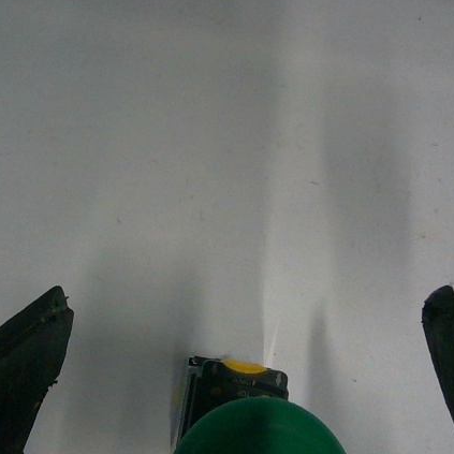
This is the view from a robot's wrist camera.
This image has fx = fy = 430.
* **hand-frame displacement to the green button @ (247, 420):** Left by 0 cm; down by 1 cm; back by 2 cm.
